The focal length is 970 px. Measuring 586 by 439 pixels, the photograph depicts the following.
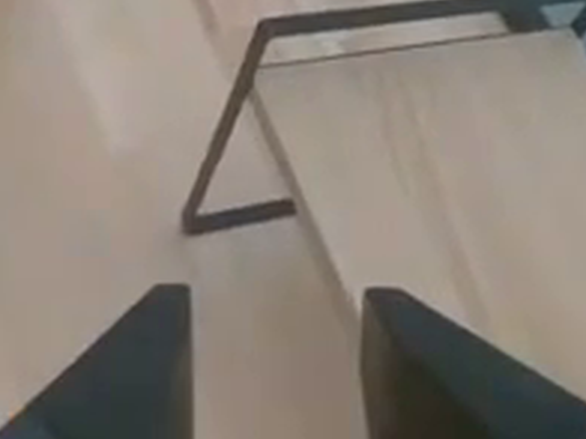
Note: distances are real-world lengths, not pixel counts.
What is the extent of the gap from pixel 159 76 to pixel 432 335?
54.7 centimetres

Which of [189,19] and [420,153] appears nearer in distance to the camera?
[420,153]

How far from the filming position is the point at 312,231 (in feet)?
1.404

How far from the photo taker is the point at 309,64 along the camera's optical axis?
0.467 m

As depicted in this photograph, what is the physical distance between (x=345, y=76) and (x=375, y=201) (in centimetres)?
7.0

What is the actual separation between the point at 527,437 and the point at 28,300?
0.473 metres

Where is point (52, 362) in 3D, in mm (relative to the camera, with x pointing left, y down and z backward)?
(128, 75, -506)

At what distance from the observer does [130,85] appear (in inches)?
24.10

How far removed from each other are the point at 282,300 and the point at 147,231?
3.45 inches

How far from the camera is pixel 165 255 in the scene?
55.9cm

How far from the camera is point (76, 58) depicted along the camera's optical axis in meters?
0.611

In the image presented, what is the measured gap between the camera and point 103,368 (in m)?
0.083

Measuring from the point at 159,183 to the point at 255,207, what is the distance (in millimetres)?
60

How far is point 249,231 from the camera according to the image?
0.584 m

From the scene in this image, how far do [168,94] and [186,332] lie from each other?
0.532m

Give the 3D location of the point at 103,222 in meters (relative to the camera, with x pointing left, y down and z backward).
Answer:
(0.111, 0.001, -0.558)

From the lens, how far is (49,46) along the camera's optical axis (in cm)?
61.0

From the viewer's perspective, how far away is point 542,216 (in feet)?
1.520

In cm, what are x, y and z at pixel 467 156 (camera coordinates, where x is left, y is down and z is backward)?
(-8.1, -3.1, -46.9)
